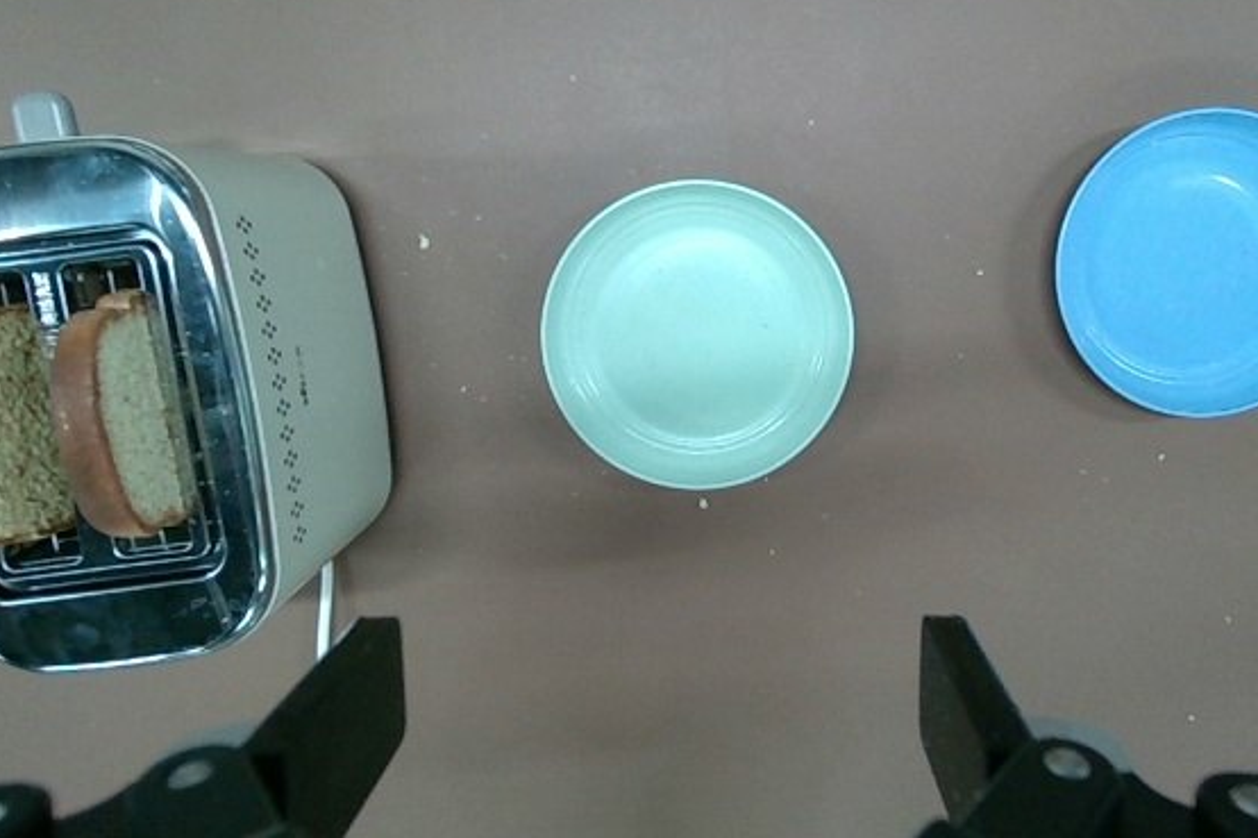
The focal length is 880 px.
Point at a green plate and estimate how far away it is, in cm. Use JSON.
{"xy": [695, 314], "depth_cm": 57.7}
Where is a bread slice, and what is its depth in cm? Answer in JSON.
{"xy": [114, 384], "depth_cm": 37.0}
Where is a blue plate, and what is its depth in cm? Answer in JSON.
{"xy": [1209, 248], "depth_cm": 57.3}
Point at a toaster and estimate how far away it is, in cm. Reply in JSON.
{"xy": [241, 246], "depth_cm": 42.4}
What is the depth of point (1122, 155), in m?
0.560
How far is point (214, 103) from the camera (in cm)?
56.7
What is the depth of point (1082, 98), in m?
0.571
